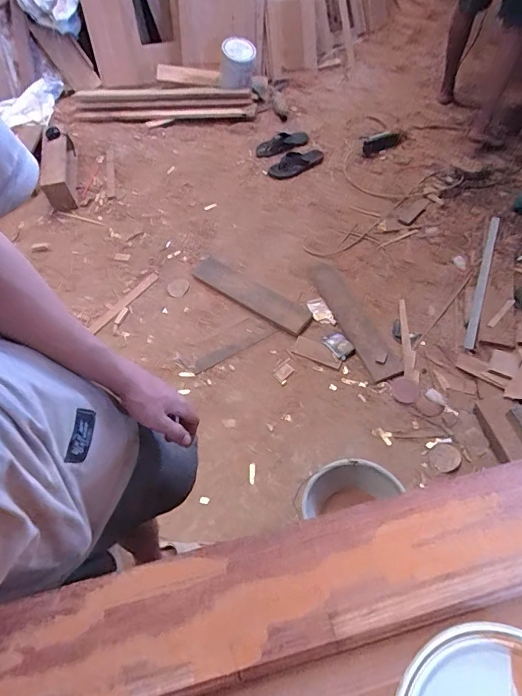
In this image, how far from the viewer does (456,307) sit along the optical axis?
1.60 m

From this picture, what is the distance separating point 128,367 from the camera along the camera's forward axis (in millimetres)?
505

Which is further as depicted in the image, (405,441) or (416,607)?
(405,441)

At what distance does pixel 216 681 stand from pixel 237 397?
1.11 m

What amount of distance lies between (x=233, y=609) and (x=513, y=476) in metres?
0.30

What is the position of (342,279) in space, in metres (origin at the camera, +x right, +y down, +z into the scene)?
(0.324, -0.275, 1.718)

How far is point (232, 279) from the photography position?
69.17 inches

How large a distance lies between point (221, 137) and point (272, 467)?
74.67 inches

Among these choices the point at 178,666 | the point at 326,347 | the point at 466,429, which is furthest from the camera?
the point at 326,347

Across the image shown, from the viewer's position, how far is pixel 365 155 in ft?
6.98

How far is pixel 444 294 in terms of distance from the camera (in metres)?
1.67

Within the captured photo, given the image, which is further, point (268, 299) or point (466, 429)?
point (268, 299)

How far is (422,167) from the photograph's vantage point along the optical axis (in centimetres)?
208.1

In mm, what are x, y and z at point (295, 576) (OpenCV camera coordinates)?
(32, 210, 396)

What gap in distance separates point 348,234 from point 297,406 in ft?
2.73

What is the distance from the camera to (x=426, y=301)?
163.9 centimetres

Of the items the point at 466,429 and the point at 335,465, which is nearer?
the point at 335,465

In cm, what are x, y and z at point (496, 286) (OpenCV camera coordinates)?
(91.4, -23.7, 166.6)

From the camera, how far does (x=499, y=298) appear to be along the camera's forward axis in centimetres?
163.2

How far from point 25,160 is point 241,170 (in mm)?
1995

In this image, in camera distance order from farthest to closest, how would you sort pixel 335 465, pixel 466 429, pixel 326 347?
pixel 326 347 > pixel 466 429 > pixel 335 465

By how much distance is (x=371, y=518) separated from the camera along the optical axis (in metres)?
0.42

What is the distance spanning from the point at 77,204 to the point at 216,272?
848mm
